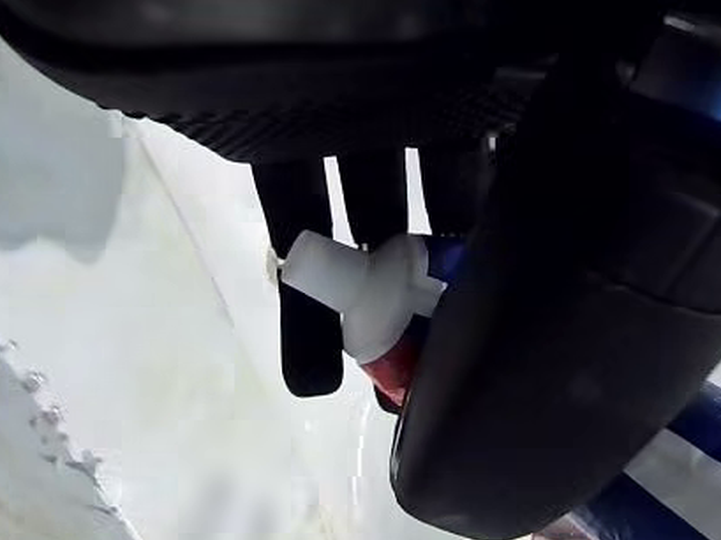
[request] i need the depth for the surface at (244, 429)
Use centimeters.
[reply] 24.2 cm
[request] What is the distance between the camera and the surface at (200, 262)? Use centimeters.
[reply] 23.5 cm
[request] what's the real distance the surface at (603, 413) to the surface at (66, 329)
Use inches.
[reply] 6.8 in
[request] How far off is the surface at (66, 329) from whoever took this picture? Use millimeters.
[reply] 181 mm
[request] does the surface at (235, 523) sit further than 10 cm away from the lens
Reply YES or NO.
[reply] YES
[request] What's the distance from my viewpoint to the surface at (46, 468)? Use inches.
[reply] 7.3 in
